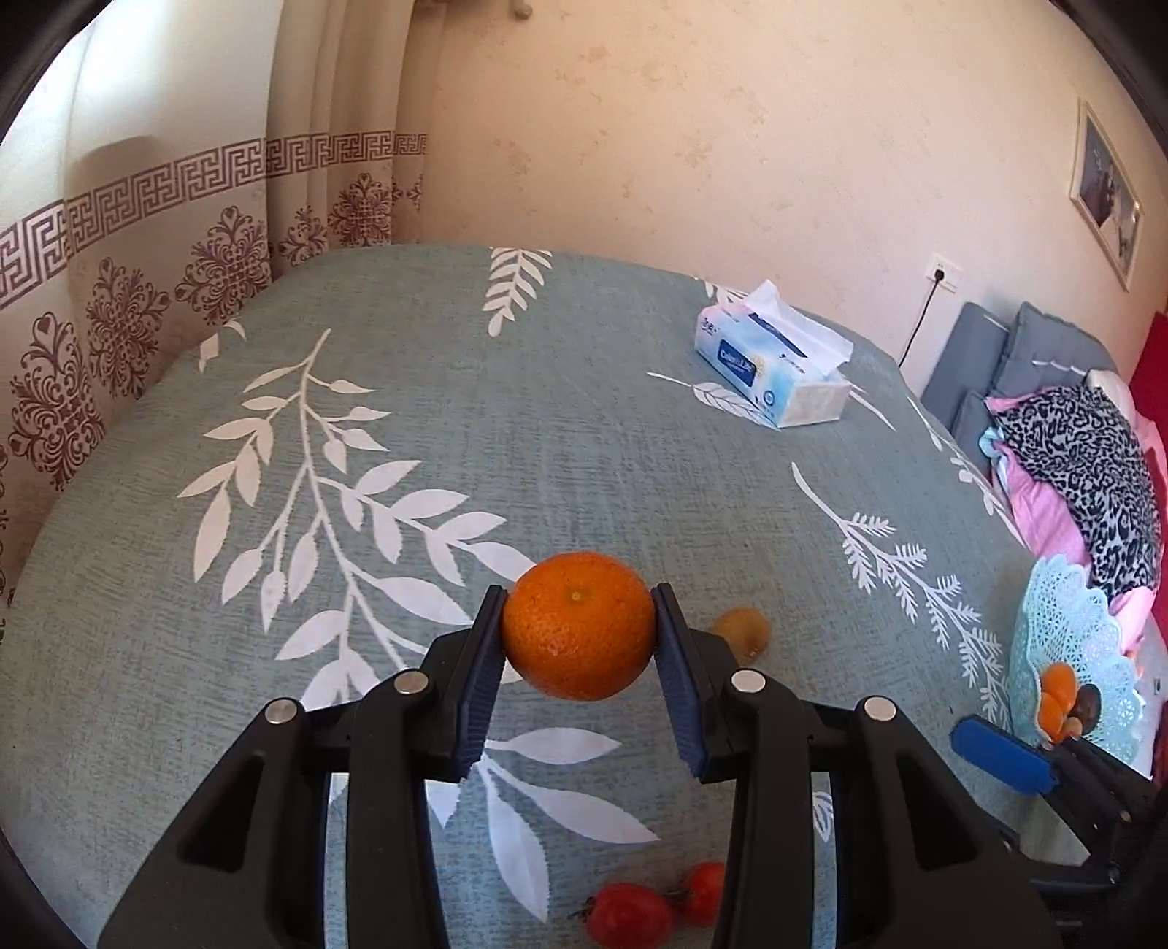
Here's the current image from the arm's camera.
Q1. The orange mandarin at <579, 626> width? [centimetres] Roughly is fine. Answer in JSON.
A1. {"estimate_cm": 4}

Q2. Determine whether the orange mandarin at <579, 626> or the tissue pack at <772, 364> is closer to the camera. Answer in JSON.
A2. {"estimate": "orange mandarin"}

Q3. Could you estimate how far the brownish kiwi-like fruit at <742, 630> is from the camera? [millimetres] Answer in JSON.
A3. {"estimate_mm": 173}

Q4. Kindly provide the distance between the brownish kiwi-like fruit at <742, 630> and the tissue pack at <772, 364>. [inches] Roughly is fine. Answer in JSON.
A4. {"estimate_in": 9}

